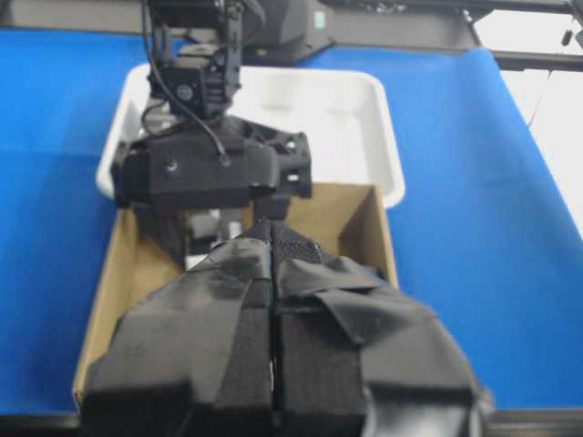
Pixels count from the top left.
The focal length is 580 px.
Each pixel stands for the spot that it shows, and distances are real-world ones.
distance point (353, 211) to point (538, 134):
0.28 metres
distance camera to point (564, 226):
0.57 metres
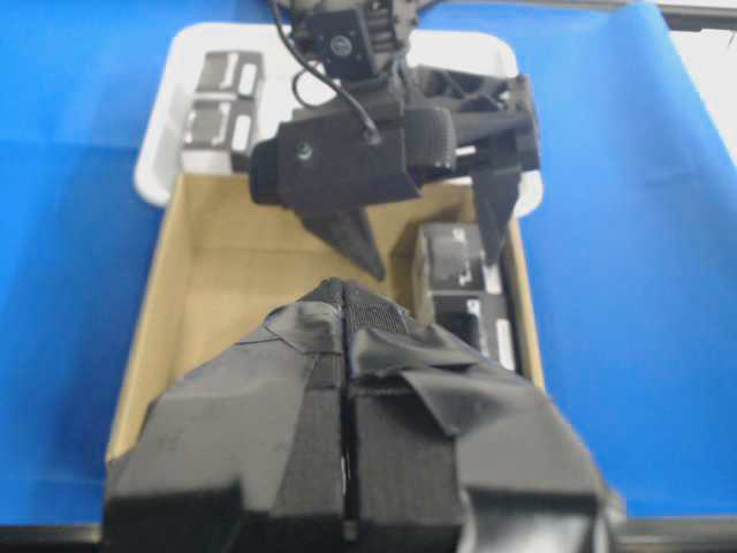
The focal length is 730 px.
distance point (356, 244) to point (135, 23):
0.38 metres
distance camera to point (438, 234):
0.47 metres
